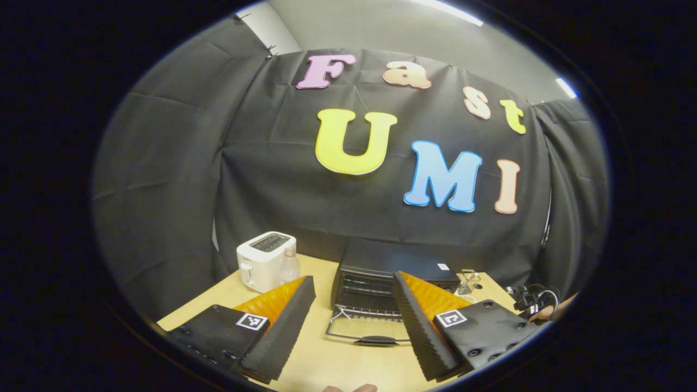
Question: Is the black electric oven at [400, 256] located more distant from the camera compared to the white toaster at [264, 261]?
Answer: yes

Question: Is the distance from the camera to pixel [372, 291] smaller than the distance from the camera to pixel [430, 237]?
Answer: yes

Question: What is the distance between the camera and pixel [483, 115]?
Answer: roughly 62.6 centimeters

